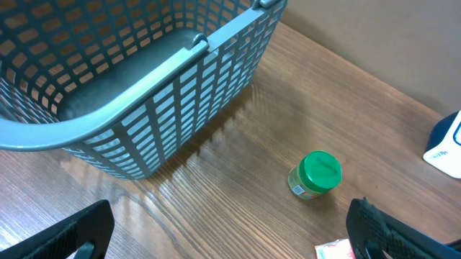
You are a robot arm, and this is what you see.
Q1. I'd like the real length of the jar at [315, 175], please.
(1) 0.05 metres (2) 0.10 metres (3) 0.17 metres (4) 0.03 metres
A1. 2

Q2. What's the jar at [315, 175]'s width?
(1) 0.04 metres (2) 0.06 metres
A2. 2

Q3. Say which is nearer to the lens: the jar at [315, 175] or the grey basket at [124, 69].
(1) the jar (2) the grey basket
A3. 1

